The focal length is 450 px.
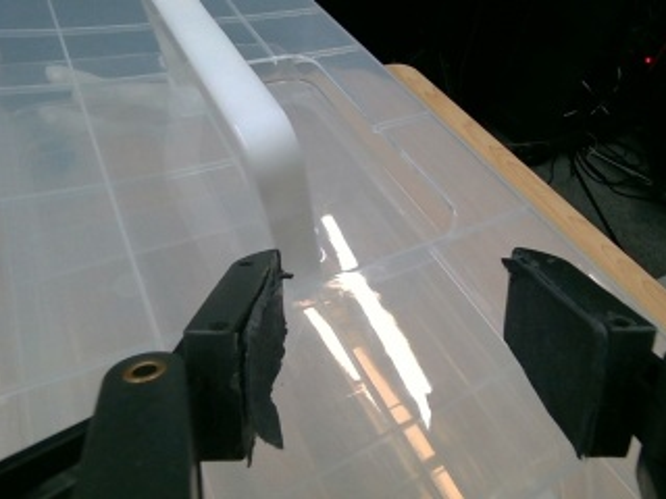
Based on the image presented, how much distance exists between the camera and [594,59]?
4.289 feet

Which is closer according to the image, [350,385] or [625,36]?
[350,385]

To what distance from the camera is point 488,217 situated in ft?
1.374

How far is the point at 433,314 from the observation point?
33.3 cm

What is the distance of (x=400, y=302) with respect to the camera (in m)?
0.337

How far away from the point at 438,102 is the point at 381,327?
1.139 ft

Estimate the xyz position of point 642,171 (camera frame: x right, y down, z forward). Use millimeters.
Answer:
(1151, -291, 1616)

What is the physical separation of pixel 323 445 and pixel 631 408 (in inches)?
8.78

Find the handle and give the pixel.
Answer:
[246,113]

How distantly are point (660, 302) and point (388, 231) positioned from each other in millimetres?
246

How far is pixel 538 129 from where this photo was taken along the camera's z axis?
1535mm

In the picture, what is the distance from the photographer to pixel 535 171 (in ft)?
5.214

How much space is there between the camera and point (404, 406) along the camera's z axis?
11.21 inches

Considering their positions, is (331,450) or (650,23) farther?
(650,23)

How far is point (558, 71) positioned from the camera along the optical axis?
1.383 meters

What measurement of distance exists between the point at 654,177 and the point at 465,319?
5.307 feet

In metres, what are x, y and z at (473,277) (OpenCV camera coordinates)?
(0.115, 0.023, 0.366)

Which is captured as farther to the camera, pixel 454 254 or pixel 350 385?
pixel 454 254
